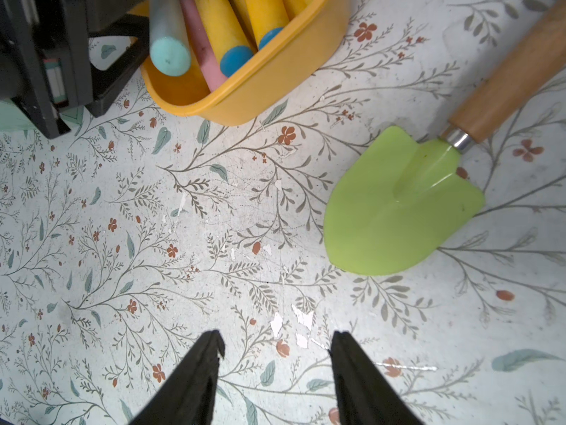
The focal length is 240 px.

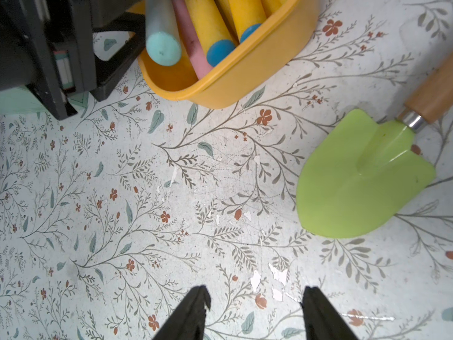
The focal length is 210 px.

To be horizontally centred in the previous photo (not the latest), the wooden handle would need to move left.
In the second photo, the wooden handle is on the right.
